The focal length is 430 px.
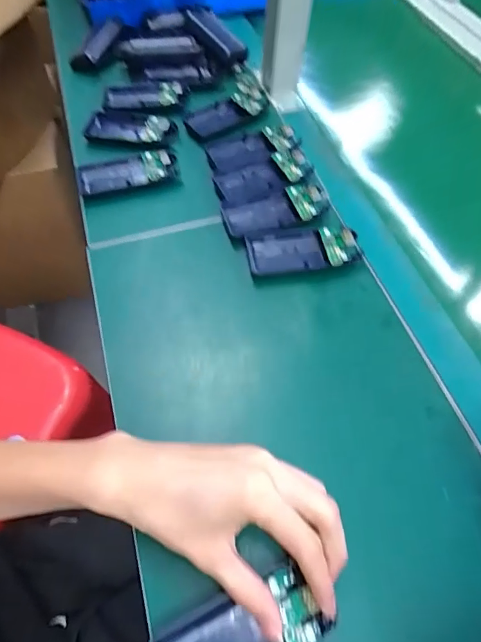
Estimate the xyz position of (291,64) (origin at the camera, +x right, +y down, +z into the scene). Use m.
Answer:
(0.119, -0.595, 0.993)

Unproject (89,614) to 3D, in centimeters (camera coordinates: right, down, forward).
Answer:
(-13.5, 26.3, 38.2)

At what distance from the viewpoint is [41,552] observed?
1.344 feet

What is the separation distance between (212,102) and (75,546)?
1.708 feet

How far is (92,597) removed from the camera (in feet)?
1.294

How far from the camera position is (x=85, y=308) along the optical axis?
1.210 meters

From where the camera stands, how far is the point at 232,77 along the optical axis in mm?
563

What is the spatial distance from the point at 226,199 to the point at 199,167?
75 millimetres

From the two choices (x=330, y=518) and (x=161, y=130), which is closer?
(x=330, y=518)

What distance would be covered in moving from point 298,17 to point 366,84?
925mm

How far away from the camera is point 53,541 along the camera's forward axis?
0.423m

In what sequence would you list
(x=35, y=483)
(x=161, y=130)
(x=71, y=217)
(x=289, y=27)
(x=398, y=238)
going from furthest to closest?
(x=71, y=217) → (x=289, y=27) → (x=398, y=238) → (x=161, y=130) → (x=35, y=483)

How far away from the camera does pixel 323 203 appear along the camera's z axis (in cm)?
42.7

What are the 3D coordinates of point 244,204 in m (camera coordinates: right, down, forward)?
(0.004, -0.116, 0.426)

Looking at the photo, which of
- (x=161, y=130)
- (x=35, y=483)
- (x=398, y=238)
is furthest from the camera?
(x=398, y=238)

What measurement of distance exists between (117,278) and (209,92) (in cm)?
29.7

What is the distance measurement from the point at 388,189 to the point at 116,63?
1892 millimetres

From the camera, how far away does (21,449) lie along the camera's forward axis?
11.41 inches

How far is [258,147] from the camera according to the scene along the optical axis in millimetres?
473

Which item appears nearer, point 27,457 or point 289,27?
point 27,457

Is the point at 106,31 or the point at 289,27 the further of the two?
the point at 289,27

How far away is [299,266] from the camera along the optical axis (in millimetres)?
390

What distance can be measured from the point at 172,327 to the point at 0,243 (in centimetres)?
87.7
